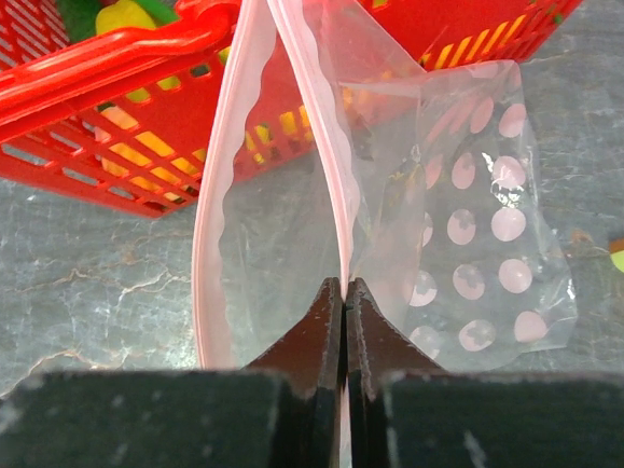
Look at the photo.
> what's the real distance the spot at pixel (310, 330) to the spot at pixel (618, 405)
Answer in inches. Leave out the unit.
2.8
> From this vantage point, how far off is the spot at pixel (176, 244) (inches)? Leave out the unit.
16.1
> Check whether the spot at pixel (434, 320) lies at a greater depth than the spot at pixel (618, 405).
yes
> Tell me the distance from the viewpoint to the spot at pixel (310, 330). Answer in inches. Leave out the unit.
3.9
